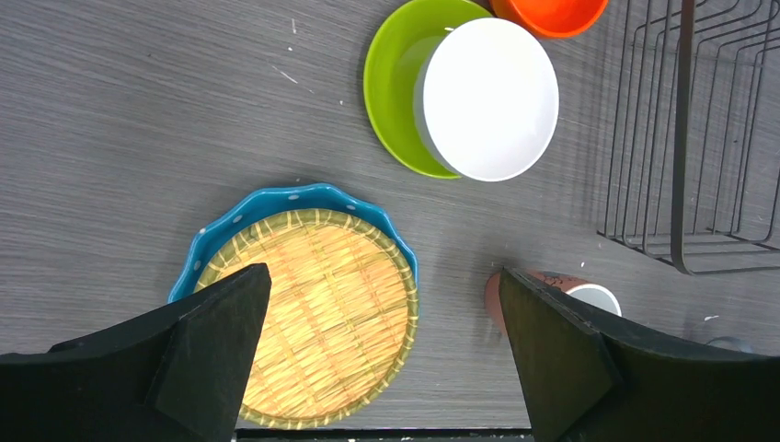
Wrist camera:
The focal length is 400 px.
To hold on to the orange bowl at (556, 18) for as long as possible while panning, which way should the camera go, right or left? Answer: Right
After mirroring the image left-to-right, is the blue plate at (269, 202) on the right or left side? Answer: Right
